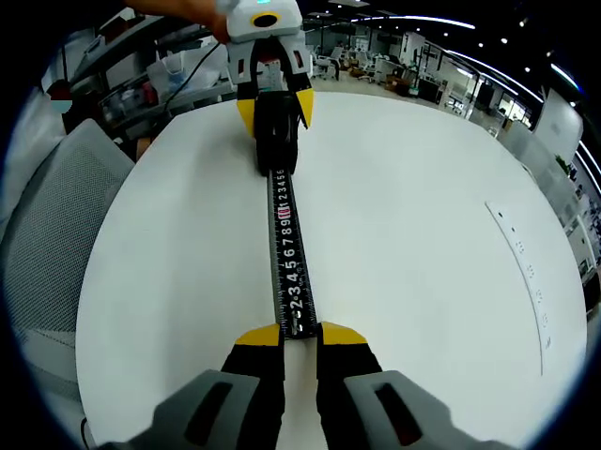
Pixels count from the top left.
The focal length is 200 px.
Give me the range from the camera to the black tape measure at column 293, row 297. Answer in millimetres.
122
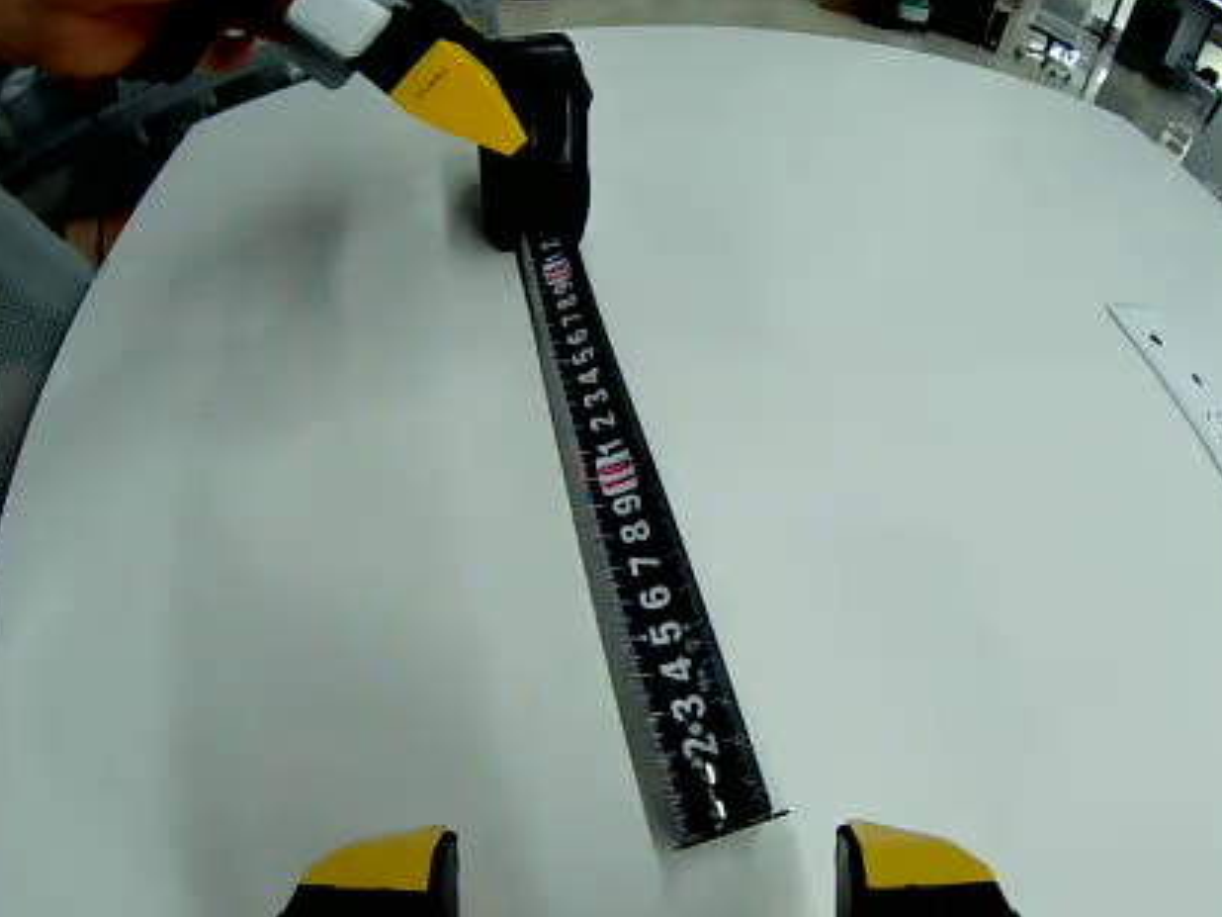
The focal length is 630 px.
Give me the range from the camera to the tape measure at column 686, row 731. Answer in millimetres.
141
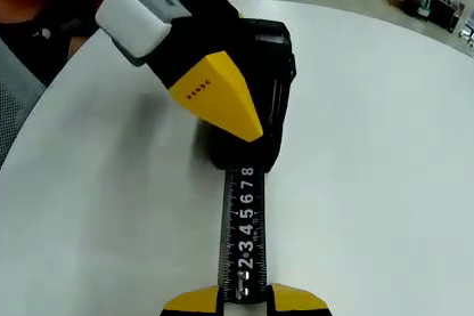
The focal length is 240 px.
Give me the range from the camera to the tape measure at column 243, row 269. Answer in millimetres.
116
